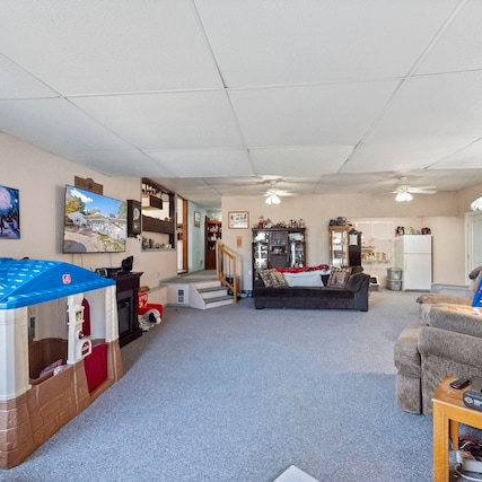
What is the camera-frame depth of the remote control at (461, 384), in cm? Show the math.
Opposite edges: (451, 387), (470, 379)
Physical size across the view ~ 11.7 cm
Size in pixels = sqrt((470 - 451)**2 + (387 - 379)**2) = 21 px
Focal length ~ 310 px
Depth = focal length * physical size / size in pixels = 310 * 11.7 / 21 = 172.7 cm
